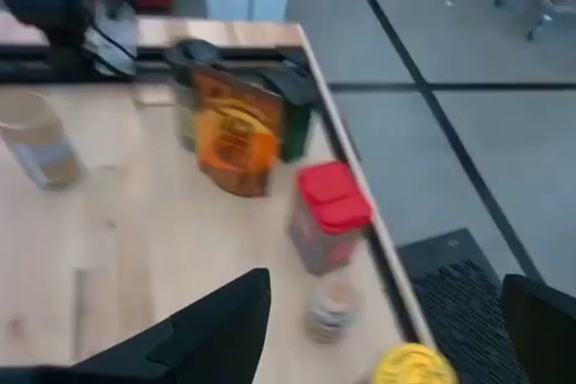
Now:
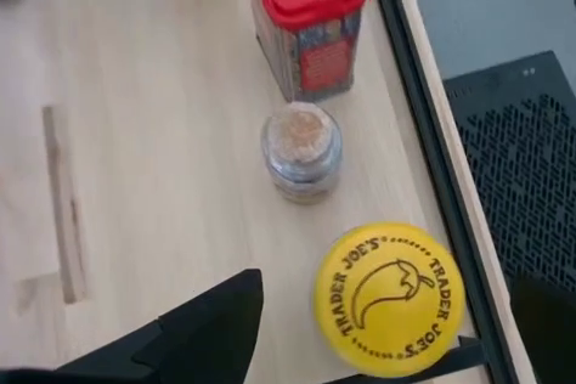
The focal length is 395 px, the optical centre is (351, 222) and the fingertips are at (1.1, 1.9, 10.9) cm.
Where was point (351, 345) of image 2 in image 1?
out of view
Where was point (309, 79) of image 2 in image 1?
[330, 260]
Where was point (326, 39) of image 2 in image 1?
[347, 239]
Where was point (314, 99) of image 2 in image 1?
[329, 271]
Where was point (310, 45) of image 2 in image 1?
[338, 242]
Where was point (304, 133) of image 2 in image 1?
[341, 295]
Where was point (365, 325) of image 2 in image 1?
out of view
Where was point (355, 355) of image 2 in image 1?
out of view
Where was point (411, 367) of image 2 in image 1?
out of view
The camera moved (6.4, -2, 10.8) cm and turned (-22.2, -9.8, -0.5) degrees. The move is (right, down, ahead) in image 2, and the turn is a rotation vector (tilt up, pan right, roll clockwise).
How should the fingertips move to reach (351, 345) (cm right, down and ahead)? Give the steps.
In image 1: out of view, so can't triangulate
Estimated depth: about 11.9 cm
Right of the camera = (x - centre x) * depth / focal length = (351 - 351) * 11.9 / 395 = 0.0 cm
Down from the camera = (y - centre y) * depth / focal length = (345 - 222) * 11.9 / 395 = 3.7 cm
From the fingertips = (right, down, depth) - fingertips = (0.0, 3.7, 11.9) - (1.1, 1.9, 10.9) = (-1.1, 1.8, 1.0) cm
If I closed now, would that point be between the fingertips? no
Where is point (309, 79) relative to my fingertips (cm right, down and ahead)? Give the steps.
In image 1: (330, 260)
Lens distortion: small
With the camera's turn undone = (330, 260) rotated by (22.2, 9.8, 0.5) degrees = (400, 103)
Disparity in x = 400 - 309 = 91 px
Pixels from centre = 400 - 351 = 49 px
Depth = (focal length * move right - pixels from centre * move ahead) / disparity = (395 * 6.4 - 49 * 10.8) / 91 = (2528 - 529.2) / 91 = 1998.8 / 91 = 22.0 cm
Right of the camera = (x - centre x) * depth / focal length = (309 - 351) * 22.0 / 395 = -2.3 cm
Down from the camera = (y - centre y) * depth / focal length = (79 - 222) * 22.0 / 395 = -8.0 cm
From the fingertips = (right, down, depth) - fingertips = (-2.3, -8.0, 22.0) - (1.1, 1.9, 10.9) = (-3.4, -9.9, 11.1) cm
If I closed now, would that point be between the fingertips? no
